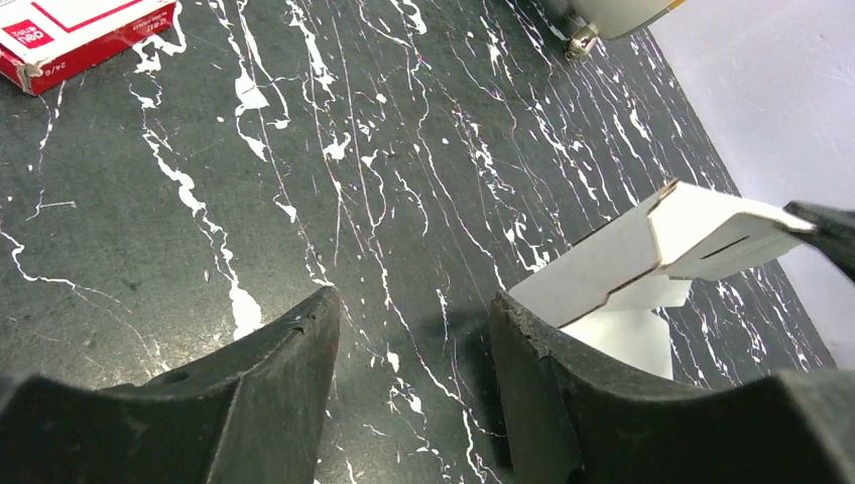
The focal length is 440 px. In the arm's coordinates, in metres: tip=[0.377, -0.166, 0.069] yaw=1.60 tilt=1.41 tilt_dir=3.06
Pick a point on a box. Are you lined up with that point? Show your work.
Box: at (64, 35)
Spot straight below the gripper: (340, 336)
Gap right in the image ≈ -0.125 m
Gap up in the image ≈ 0.083 m
Image right, in the arm's axes = (cos(yaw), sin(yaw)) = (cos(1.60), sin(1.60)) = (-0.029, 1.000)
Image up, in the arm's axes = (-sin(yaw), cos(yaw)) = (-1.000, -0.029)
Move = gap right · image right + gap up · image up = -0.125 · (-0.029, 1.000) + 0.083 · (-1.000, -0.029) = (-0.079, -0.127) m
New position = tip + move = (0.377, -0.166) + (-0.079, -0.127) = (0.298, -0.293) m
Length of the move = √((-0.079)² + (-0.127)²) = 0.150 m
Lined up (within 0.02 m)? 0.150 ≥ 0.02, so no
